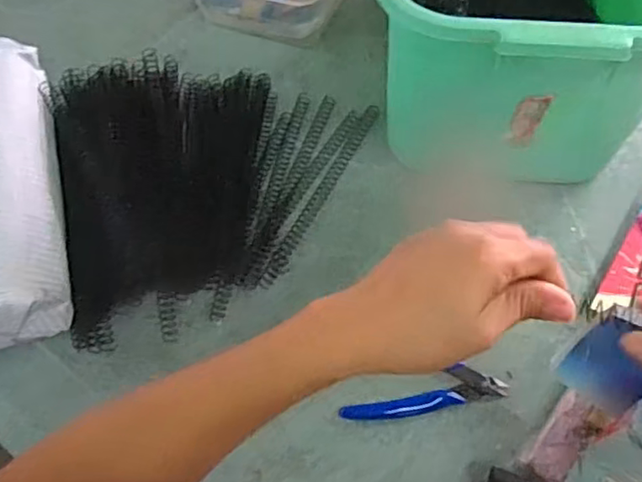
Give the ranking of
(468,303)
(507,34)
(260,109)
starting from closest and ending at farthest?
(468,303)
(507,34)
(260,109)

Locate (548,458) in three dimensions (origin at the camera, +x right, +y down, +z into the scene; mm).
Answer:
(154, 147, 409)

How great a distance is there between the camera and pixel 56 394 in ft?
1.606

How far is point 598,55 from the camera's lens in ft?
1.233

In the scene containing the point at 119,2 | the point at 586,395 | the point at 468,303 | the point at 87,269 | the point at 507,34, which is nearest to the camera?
the point at 468,303

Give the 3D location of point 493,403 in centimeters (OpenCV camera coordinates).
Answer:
(12.9, 12.1, 45.3)

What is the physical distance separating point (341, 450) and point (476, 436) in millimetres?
99

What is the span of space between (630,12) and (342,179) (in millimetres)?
295

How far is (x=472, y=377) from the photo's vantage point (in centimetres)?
46.1

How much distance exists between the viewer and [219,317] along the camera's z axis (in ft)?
1.629

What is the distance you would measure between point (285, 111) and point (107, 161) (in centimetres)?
17.6

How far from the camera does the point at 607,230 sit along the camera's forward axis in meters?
0.521

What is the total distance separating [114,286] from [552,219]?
14.58 inches

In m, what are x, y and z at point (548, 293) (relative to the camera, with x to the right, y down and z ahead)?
(0.110, 0.025, 0.294)

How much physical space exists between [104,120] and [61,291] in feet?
0.513

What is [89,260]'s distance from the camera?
494mm

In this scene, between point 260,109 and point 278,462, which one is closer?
point 278,462

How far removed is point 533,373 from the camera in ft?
1.498

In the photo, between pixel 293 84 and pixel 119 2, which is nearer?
pixel 293 84

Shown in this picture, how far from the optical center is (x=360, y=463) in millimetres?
439

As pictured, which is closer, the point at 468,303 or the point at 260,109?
the point at 468,303

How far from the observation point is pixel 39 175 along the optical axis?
0.505 metres

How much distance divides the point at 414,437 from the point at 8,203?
1.136ft
